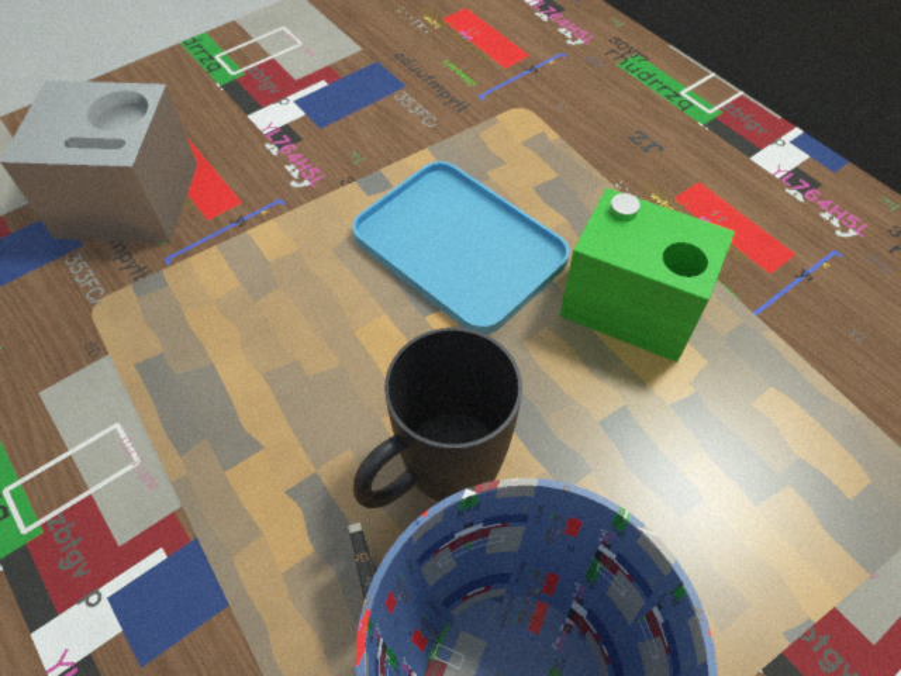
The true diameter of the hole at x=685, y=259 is 0.028 m.
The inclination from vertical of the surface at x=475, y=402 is 6°.
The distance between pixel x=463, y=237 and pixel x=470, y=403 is 0.155 m.
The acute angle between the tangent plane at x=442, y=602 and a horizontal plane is 74°.
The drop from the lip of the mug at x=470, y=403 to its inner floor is 0.089 m.
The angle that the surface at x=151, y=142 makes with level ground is 89°.
